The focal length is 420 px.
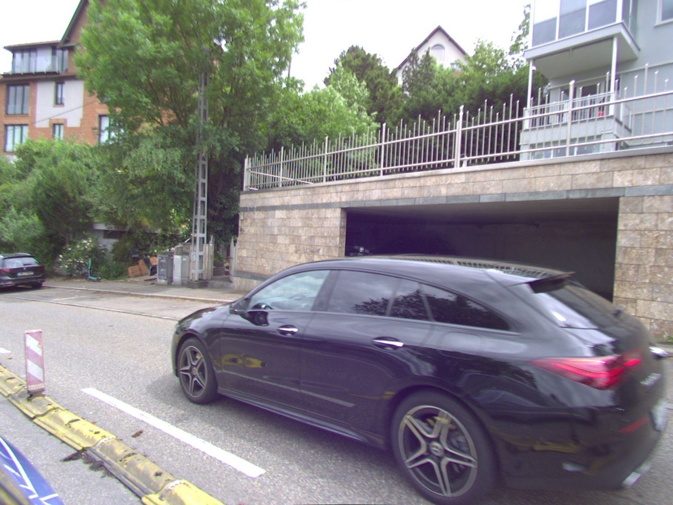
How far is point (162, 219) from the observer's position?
57.7 ft

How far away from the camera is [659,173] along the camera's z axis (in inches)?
238

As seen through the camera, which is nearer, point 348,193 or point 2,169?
point 348,193

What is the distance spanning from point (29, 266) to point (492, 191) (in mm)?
17799

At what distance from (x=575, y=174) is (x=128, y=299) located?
13.1 metres

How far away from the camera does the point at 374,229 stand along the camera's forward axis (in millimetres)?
19847

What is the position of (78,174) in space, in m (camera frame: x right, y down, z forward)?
(-12.48, -3.69, 20.74)

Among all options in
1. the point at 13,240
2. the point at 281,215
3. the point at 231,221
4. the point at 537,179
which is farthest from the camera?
the point at 13,240

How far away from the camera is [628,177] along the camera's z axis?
20.7 ft

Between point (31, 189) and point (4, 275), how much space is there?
785cm

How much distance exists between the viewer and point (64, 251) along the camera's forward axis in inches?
879

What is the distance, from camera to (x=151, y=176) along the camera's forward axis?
51.3ft

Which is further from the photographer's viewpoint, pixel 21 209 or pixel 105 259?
pixel 21 209

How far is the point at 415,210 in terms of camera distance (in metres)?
11.4

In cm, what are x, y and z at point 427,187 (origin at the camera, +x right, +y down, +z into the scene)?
(199, -136, 901)

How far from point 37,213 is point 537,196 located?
70.6 feet

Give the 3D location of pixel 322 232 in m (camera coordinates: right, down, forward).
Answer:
(-0.36, -0.53, 11.54)

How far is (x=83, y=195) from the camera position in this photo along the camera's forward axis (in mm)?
20360

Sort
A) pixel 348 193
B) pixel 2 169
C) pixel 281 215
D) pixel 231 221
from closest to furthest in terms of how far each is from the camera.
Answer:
pixel 348 193 → pixel 281 215 → pixel 231 221 → pixel 2 169

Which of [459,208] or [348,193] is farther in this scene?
[348,193]

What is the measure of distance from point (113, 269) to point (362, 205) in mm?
14749

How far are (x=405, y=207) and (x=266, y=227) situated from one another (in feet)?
16.7

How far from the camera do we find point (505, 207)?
9.35 meters
